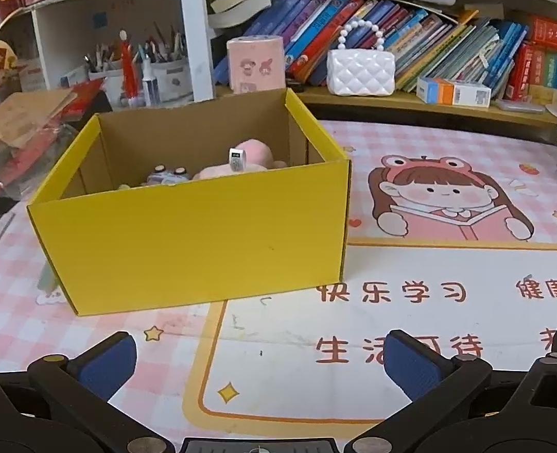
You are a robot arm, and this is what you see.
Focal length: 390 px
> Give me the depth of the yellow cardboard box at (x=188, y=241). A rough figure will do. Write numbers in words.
Two hundred eighty-one millimetres
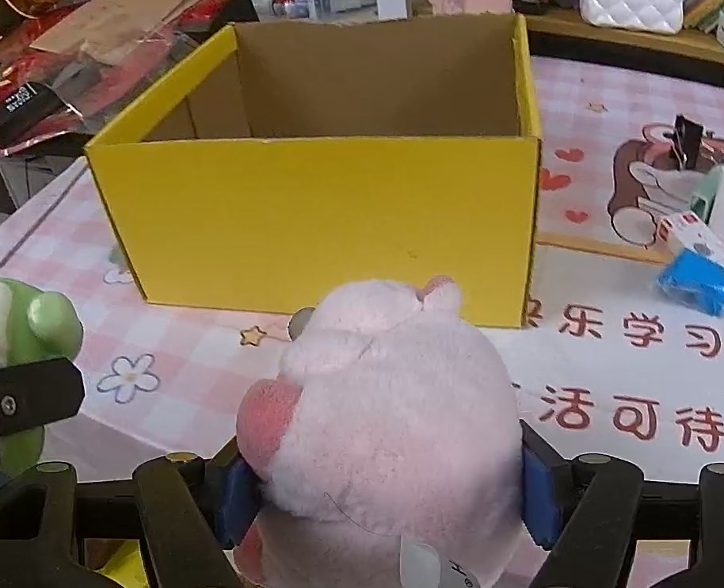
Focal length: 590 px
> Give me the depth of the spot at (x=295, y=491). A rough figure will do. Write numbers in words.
One hundred five millimetres
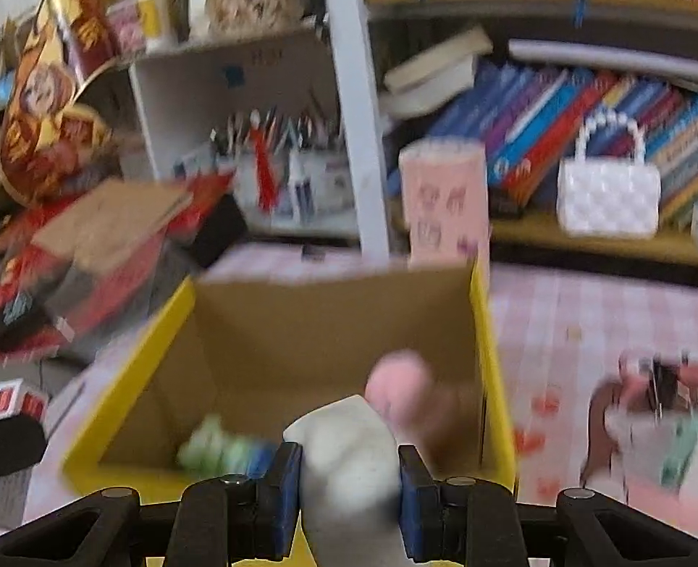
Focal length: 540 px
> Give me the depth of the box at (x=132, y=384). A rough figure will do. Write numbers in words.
Three hundred thirty-eight millimetres
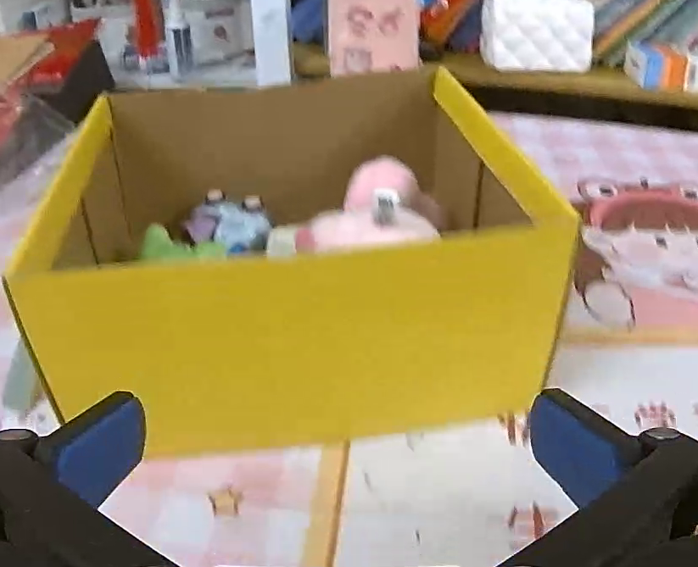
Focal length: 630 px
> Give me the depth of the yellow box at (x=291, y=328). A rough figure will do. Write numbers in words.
Two hundred sixty millimetres
